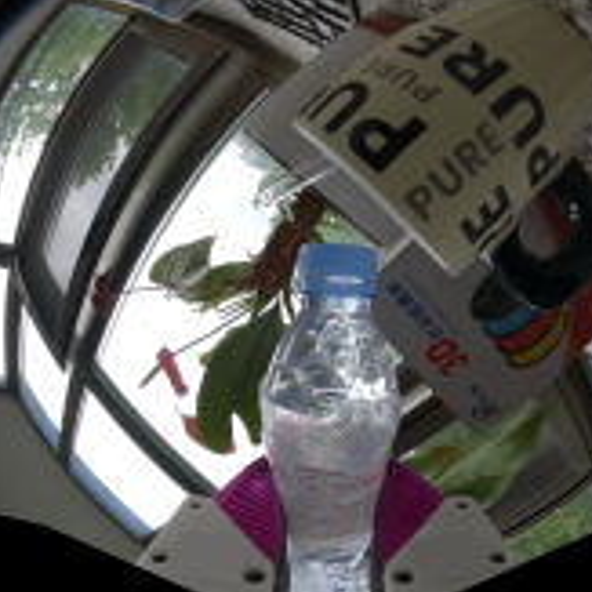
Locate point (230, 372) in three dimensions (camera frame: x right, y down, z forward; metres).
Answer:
(-0.059, 0.066, 0.274)

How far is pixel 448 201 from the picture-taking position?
3.12 inches

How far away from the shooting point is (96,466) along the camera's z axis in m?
1.202

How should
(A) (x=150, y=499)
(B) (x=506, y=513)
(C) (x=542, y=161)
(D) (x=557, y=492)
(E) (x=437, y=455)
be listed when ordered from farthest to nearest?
1. (A) (x=150, y=499)
2. (B) (x=506, y=513)
3. (D) (x=557, y=492)
4. (E) (x=437, y=455)
5. (C) (x=542, y=161)

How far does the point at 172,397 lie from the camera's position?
86.9cm

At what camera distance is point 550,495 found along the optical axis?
1.606 feet

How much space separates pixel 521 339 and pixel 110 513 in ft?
6.887

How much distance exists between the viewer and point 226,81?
542 mm

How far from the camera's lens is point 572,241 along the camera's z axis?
9.6 cm

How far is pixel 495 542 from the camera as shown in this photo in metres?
0.058

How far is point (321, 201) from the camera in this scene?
0.847ft

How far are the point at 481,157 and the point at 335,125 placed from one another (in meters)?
0.043

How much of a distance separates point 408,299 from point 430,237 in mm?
190

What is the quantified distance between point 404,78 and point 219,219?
66.3 centimetres

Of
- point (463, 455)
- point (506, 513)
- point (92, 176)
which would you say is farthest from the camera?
point (92, 176)

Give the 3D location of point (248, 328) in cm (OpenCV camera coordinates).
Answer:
(-4.0, 2.7, 26.5)

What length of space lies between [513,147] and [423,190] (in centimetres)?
3.5

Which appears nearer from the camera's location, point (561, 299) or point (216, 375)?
point (561, 299)

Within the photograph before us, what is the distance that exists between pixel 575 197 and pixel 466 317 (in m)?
0.181

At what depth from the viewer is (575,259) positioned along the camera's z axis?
9.4 cm

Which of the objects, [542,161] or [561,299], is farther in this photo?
[561,299]

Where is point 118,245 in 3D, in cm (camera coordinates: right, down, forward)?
(-45.4, -13.9, 71.0)
